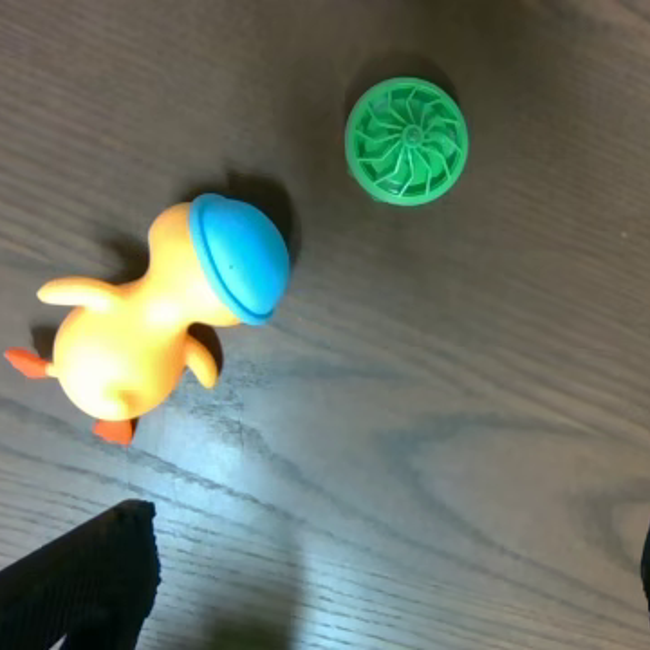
Q: Answer left or right: which side of the blue cap at pixel <237, 241> is the hand on in the photo?
A: right
Q: Gripper should close in on the little green ridged wheel at pixel <407, 138>. Down or up in the image?
A: up
Q: To bring the little green ridged wheel at pixel <407, 138> to the blue cap at pixel <237, 241>, should the robot move it toward the left or the right side of the image?
A: left
Q: To land on the little green ridged wheel at pixel <407, 138>, should the blue cap at pixel <237, 241> move up or down on screen?
A: up
